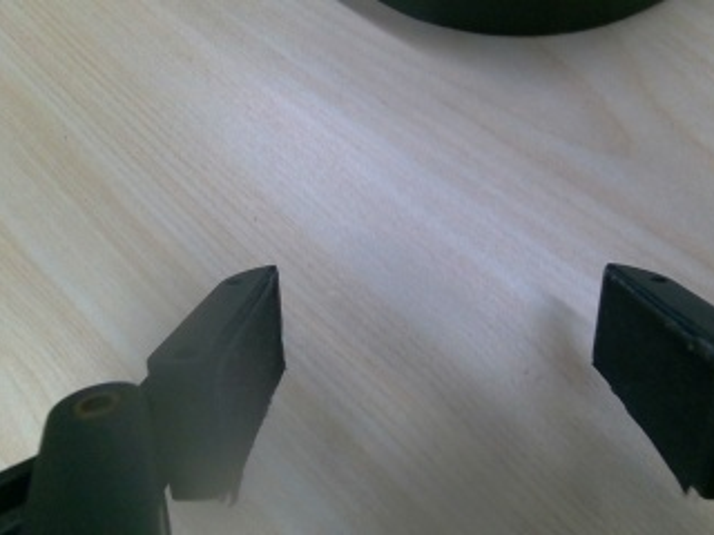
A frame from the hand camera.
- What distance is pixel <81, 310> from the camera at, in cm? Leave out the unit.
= 14.1
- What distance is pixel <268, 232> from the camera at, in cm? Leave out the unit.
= 13.6
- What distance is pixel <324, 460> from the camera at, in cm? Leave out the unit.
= 12.1
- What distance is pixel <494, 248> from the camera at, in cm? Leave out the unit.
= 12.4
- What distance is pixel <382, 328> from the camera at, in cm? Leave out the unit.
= 12.5
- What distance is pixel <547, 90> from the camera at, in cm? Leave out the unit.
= 13.1
